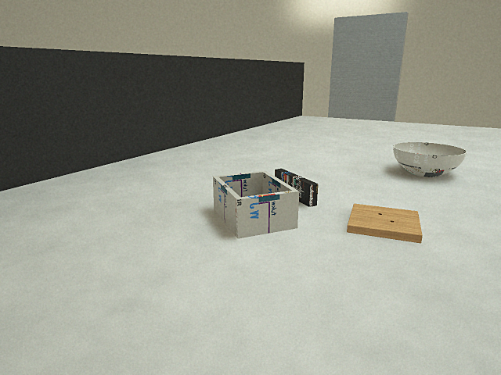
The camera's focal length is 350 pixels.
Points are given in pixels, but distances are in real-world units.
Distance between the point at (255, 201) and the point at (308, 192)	12.5 cm
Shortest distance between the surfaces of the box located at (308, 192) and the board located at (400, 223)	5.1 cm
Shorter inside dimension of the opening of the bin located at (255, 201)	6.7 cm
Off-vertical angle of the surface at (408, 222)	90°
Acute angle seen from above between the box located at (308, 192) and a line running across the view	62°
